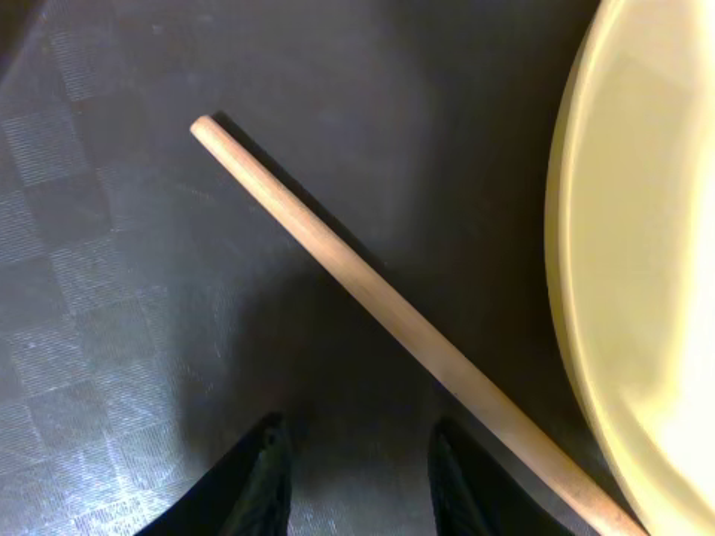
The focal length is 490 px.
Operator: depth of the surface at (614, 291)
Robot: 10.4 cm
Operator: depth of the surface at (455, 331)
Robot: 10.3 cm
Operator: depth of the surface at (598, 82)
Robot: 9.5 cm
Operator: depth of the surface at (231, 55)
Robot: 9.2 cm
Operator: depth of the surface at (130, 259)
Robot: 9.2 cm
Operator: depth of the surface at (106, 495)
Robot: 9.4 cm
